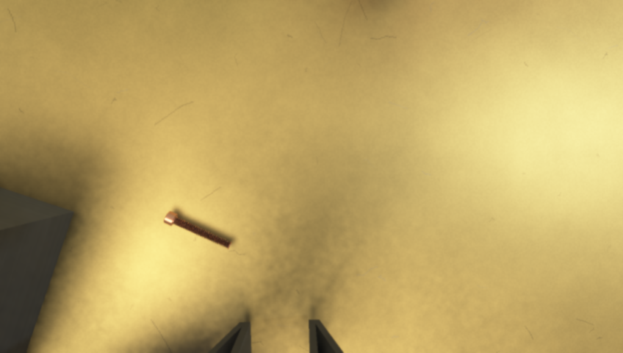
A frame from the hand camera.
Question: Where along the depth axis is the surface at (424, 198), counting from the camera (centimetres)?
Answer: 13.4 centimeters

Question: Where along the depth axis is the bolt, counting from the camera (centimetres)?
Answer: 12.6 centimeters

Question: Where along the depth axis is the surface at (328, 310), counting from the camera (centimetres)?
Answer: 13.4 centimeters

